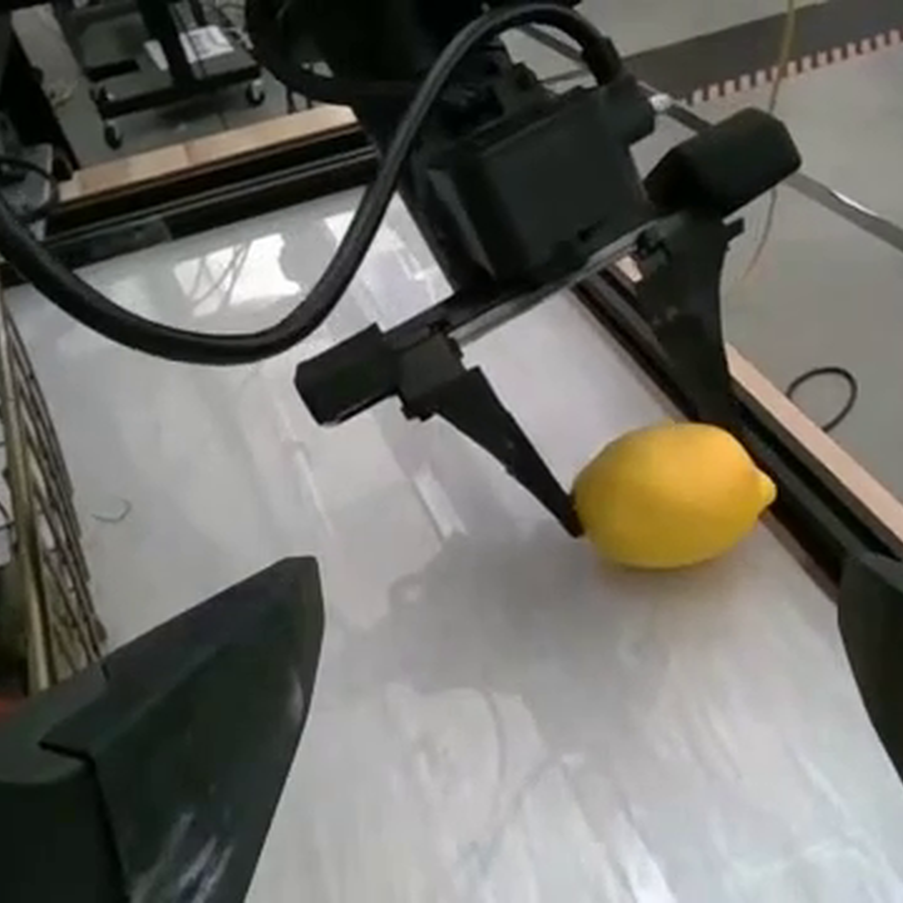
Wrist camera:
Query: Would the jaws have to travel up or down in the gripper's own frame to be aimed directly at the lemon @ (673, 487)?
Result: down
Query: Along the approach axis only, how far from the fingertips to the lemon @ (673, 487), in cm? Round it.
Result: 17 cm
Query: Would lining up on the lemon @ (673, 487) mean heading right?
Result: yep
